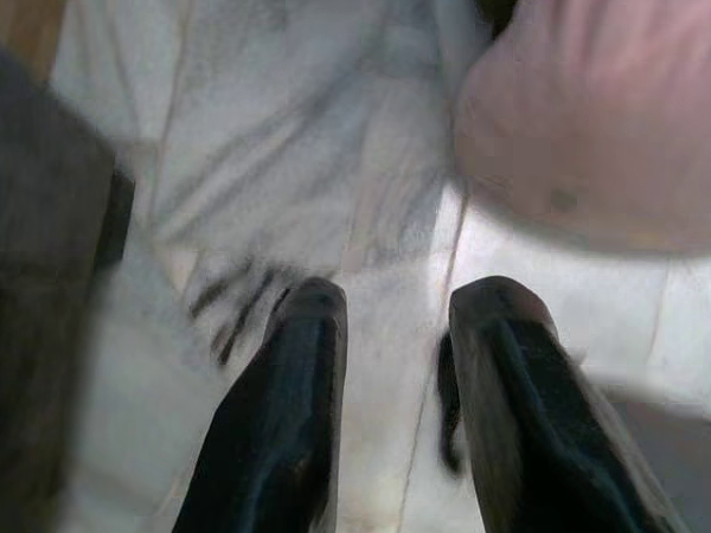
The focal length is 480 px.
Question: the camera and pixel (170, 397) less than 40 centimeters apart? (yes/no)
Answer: no

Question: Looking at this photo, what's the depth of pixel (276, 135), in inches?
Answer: roughly 26.6 inches

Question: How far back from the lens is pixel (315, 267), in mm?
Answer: roughly 657 millimeters

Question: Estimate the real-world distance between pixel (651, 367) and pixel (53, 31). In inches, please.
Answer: roughly 38.1 inches

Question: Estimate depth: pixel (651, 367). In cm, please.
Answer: roughly 60.4 centimeters

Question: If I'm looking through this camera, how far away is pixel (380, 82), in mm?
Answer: roughly 662 millimeters

